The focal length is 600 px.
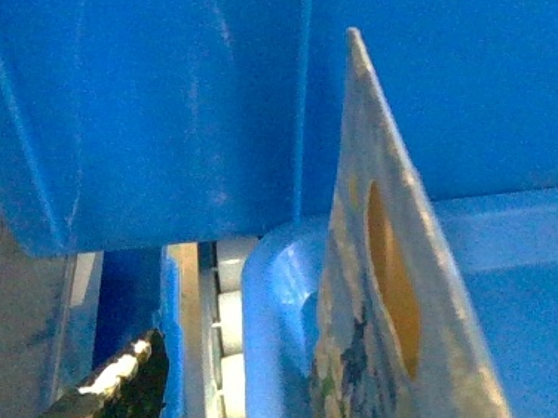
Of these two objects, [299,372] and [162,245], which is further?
[162,245]

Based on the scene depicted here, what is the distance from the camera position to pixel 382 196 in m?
0.117

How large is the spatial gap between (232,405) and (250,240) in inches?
3.17

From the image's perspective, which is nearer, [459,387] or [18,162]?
[459,387]

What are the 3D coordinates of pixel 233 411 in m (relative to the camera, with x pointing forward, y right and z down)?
(0.256, -0.018, 0.085)

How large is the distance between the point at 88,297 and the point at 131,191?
0.054 m

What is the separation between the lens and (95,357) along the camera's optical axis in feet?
0.896

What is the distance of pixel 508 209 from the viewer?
10.94 inches

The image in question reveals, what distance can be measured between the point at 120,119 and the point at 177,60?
3.2 cm

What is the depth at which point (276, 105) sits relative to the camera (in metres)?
0.232

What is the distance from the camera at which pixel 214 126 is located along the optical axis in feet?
0.771

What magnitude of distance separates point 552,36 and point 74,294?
223mm

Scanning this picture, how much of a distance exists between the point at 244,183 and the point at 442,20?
10.3 cm

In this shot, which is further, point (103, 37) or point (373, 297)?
point (103, 37)

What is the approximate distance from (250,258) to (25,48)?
116 millimetres

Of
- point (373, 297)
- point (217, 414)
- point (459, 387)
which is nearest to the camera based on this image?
point (459, 387)

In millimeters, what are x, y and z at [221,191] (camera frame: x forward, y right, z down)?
(258, -23, -7)

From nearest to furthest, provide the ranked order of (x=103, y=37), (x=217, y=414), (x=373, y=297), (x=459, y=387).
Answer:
1. (x=459, y=387)
2. (x=373, y=297)
3. (x=103, y=37)
4. (x=217, y=414)

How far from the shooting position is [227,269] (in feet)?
1.000

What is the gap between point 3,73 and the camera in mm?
207

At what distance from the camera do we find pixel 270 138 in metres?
0.242

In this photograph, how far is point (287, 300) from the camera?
0.262m

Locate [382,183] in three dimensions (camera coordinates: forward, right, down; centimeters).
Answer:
(11.7, 2.0, -0.5)
